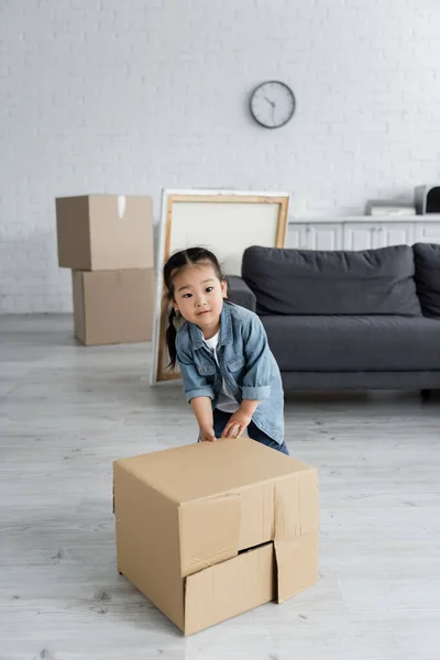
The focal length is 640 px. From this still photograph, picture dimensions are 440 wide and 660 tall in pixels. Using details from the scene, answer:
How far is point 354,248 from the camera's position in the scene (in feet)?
16.3

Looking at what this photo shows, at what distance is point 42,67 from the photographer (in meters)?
5.16

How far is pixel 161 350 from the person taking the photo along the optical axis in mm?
3113

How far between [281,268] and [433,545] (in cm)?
161

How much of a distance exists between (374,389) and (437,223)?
254cm

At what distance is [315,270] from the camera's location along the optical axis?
2.96 metres

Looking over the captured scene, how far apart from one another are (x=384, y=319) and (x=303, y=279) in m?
0.42

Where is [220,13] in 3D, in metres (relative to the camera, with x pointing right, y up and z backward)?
(0.00, 2.54, -5.09)

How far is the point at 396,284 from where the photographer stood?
9.75 ft

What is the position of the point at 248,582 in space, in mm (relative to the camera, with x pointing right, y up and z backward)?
(58, -519, -1307)

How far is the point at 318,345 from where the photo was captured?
8.61 feet

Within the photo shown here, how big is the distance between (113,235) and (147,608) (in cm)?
312

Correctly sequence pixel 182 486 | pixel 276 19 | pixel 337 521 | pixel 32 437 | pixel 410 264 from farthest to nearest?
pixel 276 19 → pixel 410 264 → pixel 32 437 → pixel 337 521 → pixel 182 486

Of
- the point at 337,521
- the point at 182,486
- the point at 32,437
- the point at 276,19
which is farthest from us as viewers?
the point at 276,19

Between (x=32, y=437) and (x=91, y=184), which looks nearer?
(x=32, y=437)

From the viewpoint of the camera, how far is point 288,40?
5141 millimetres

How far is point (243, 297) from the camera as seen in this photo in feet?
8.55

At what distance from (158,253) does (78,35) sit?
301 centimetres

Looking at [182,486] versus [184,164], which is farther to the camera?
[184,164]

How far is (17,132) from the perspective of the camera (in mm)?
5227

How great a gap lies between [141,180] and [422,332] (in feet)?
10.7

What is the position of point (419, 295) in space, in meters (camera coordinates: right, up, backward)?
(0.96, 0.17, -3.06)

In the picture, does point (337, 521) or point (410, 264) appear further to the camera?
point (410, 264)
